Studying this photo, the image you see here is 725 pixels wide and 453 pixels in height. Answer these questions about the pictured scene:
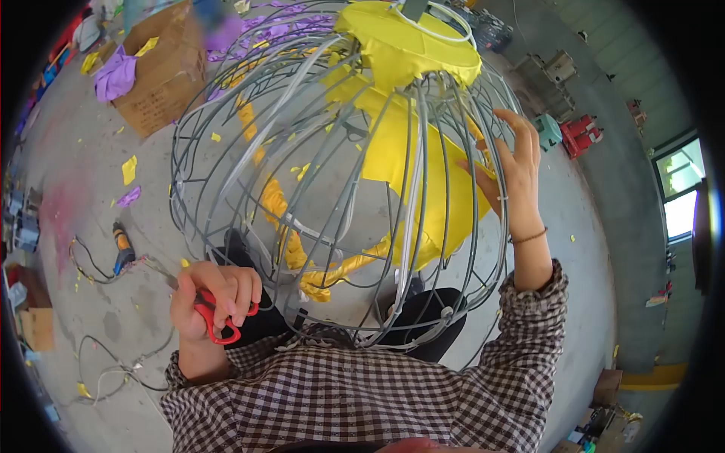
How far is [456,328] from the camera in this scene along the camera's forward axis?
51.5 centimetres

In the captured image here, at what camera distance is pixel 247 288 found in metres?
0.20

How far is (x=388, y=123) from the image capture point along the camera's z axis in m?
0.29

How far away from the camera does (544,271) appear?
9.47 inches

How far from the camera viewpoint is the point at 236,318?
0.19 metres

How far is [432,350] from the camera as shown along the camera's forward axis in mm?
497
